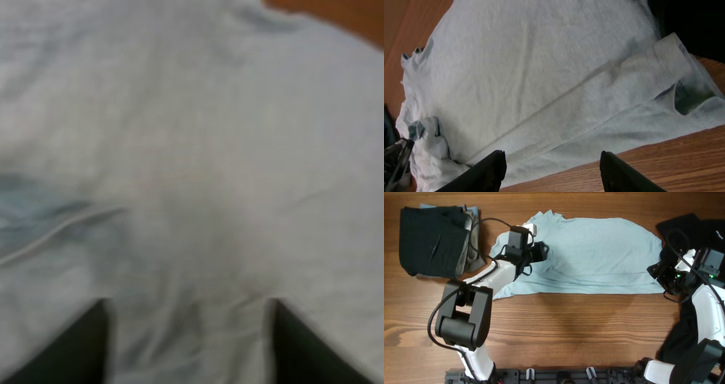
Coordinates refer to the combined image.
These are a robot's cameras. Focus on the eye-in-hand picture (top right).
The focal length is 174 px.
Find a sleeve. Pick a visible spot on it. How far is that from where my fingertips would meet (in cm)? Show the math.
Where the fingertips would meet: pixel (552, 158), depth: about 9.5 cm
Sleeve: pixel (666, 58), depth: about 12.3 cm
Ahead = object depth - fingertip depth = 12.3 - 9.5 = 2.8 cm
Right of the fingertips: about 8.1 cm
Down from the fingertips: about -6.1 cm
Distance = sqrt(ahead^2 + right^2 + down^2) = sqrt(2.8^2 + 8.1^2 + (-6.1)^2) = 10.5 cm
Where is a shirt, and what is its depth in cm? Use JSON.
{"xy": [533, 63], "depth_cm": 23.1}
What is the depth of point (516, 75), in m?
0.25
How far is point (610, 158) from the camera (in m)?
0.08
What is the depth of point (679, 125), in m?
0.14
